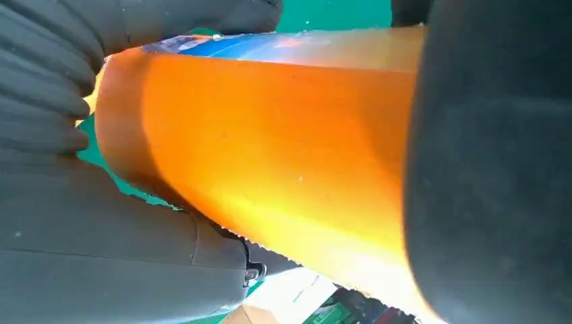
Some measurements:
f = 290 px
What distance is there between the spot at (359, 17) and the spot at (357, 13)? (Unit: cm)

Around 0.7 cm, point to point.

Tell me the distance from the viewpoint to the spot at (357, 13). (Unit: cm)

It's about 35.6 cm away.

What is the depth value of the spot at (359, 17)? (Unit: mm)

It's 362 mm away.

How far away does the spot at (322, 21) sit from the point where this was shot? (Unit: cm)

Around 33.2 cm.

